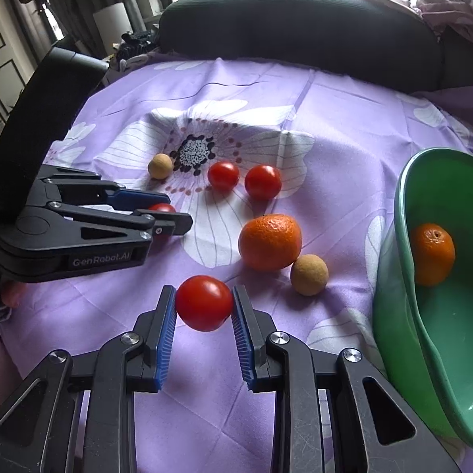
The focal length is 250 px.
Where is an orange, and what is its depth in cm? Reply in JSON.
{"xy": [269, 240], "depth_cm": 14.5}
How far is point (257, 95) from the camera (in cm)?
32.1
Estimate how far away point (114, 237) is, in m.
0.126
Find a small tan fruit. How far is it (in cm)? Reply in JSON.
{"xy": [309, 271], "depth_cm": 14.0}
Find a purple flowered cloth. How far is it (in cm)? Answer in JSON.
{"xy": [340, 138], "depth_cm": 19.8}
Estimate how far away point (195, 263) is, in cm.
18.5
